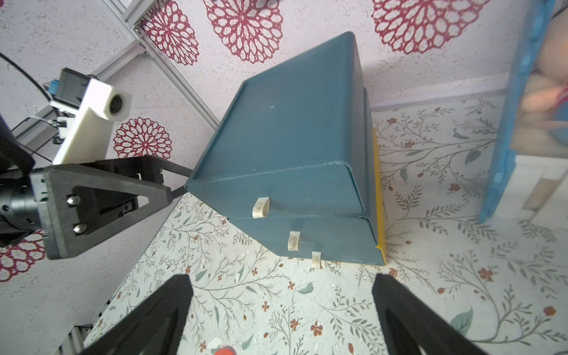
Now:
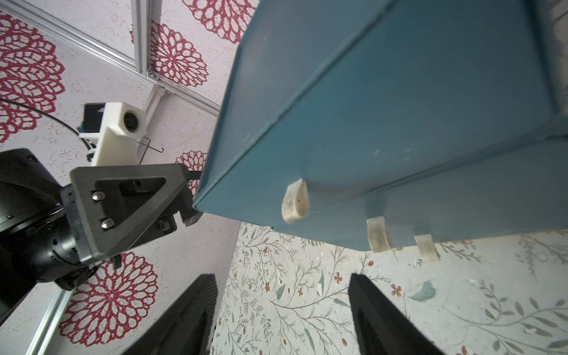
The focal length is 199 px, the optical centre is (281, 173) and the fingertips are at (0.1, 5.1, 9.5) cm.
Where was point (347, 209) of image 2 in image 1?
[282, 222]
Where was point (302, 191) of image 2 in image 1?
[267, 203]
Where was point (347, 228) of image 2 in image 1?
[277, 234]
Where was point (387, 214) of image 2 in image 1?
[302, 231]
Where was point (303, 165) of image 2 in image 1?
[271, 191]
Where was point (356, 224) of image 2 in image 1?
[283, 233]
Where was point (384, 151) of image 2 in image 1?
[310, 200]
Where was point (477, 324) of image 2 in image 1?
[327, 309]
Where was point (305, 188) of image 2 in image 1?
[268, 202]
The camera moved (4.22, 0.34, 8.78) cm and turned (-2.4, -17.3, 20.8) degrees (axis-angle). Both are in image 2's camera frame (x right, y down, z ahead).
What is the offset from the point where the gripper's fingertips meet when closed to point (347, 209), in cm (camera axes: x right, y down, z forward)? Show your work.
Same point in image 1: (282, 222)
Lens distortion: small, but non-square pixels can throw off triangulation
Depth ≈ 13.8 cm
Right of the camera ≈ 4.6 cm
Down from the camera ≈ 2.3 cm
Offset = (right, down, depth) − fingertips = (4.6, 2.3, 13.8) − (0.1, 5.1, 9.5) = (4.5, -2.8, 4.3) cm
Between the fingers? no
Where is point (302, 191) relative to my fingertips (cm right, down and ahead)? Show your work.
Same point in image 1: (267, 203)
Lens distortion: small
Without the rotation = (267, 203) rotated by (2.4, 17.3, -20.8) degrees = (337, 187)
Shift in x = 337 − 302 = 35 px
Pixels from centre = 337 − 281 = 56 px
Depth = (focal length × move right − pixels from centre × move ahead) ÷ shift = (199 × 4.22 − 56 × 8.78) ÷ 35 = (839.78 − 491.68) ÷ 35 = 348.1 ÷ 35 = 9.9 cm
Right of the camera = (x − centre x) × depth ÷ focal length = (302 − 281) × 9.9 ÷ 199 = 1.0 cm
Down from the camera = (y − centre y) × depth ÷ focal length = (191 − 173) × 9.9 ÷ 199 = 0.9 cm
Offset = (right, down, depth) − fingertips = (1.0, 0.9, 9.9) − (0.1, 5.1, 9.5) = (0.9, -4.2, 0.4) cm
Between the fingers? no
